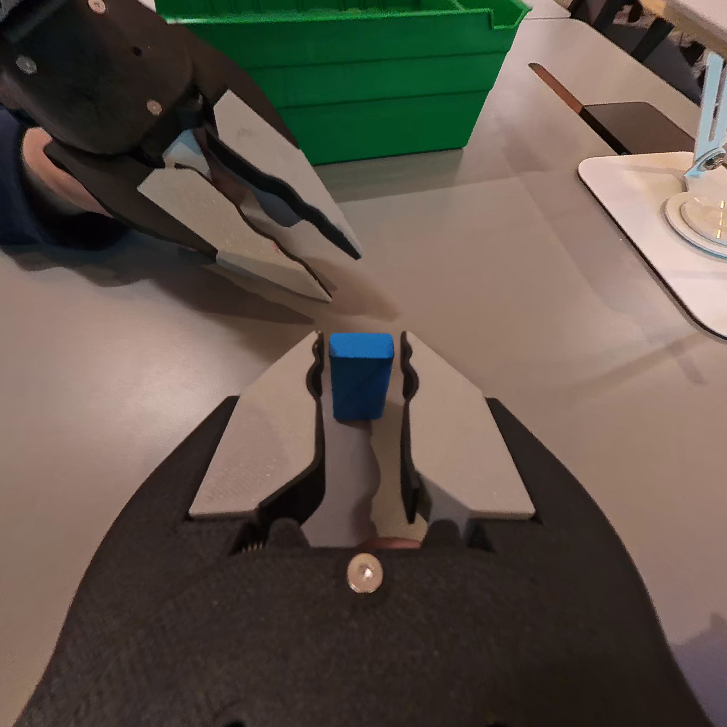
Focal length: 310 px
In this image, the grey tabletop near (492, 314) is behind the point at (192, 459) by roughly 6.1 inches.
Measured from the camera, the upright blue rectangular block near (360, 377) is 5.8 inches away.
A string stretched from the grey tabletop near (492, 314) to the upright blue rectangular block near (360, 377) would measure 5.2 inches.
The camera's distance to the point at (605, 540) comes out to 2.3 inches.
